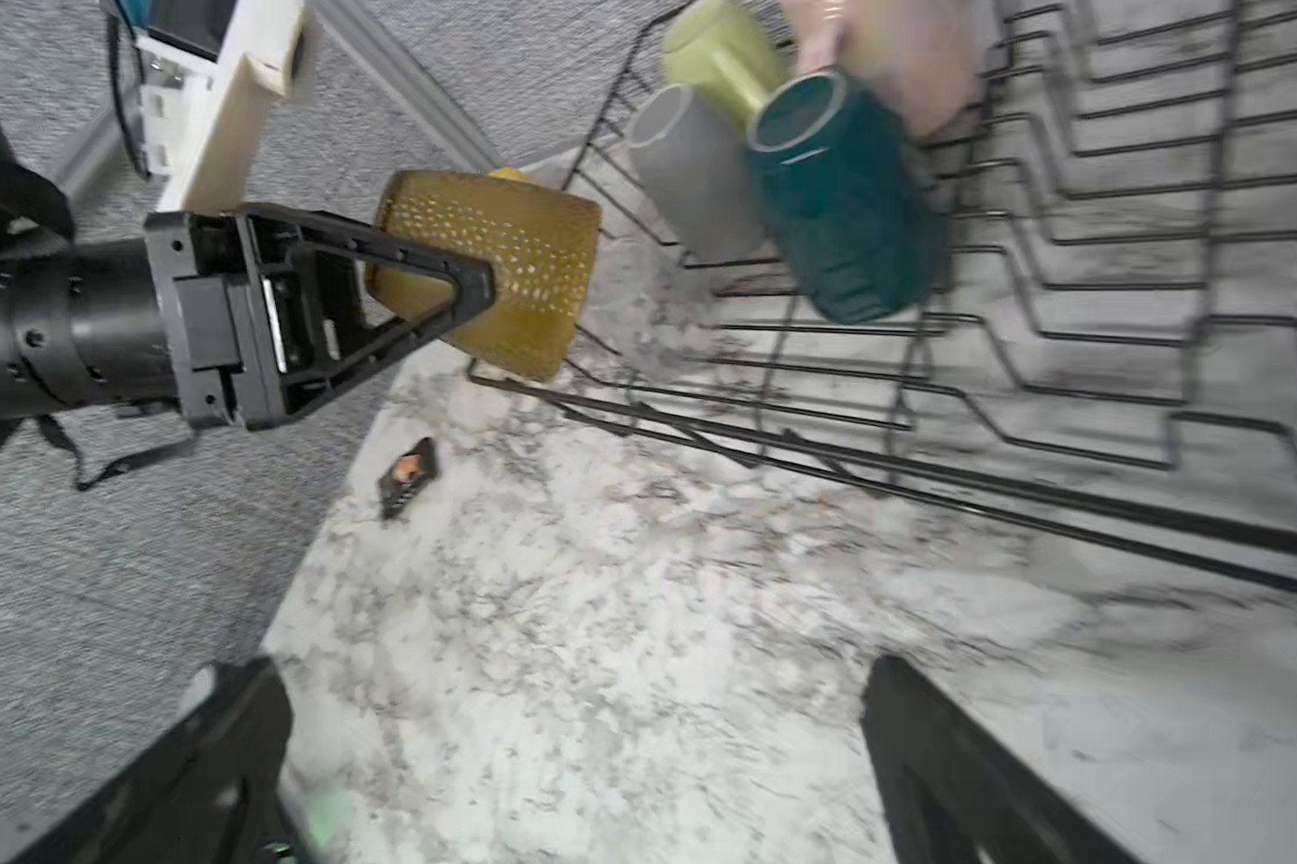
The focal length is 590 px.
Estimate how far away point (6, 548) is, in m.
0.59
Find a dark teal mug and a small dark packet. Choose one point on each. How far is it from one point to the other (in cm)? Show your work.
Dark teal mug: at (854, 224), depth: about 27.2 cm
Small dark packet: at (412, 472), depth: about 62.5 cm
Gap in the image plane: about 34.6 cm
Depth gap = 62.5 - 27.2 = 35.3 cm
Distance = sqrt(gap in the image plane^2 + depth gap^2) = sqrt(34.6^2 + 35.3^2) = 49.4 cm
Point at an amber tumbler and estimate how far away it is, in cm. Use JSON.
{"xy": [528, 229], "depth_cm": 21.9}
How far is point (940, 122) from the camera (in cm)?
33.8
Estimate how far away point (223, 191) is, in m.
0.21
